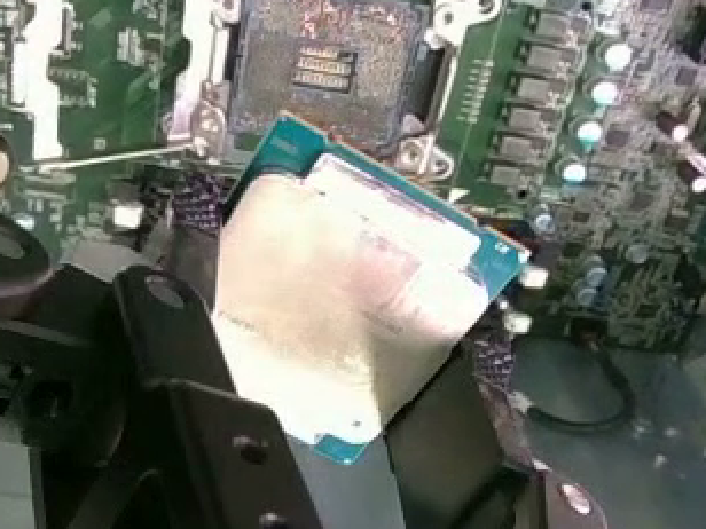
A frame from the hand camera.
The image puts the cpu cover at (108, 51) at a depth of 30.3 centimeters.
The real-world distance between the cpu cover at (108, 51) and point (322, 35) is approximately 7.0 centimeters.
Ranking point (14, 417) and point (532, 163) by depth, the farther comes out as point (532, 163).
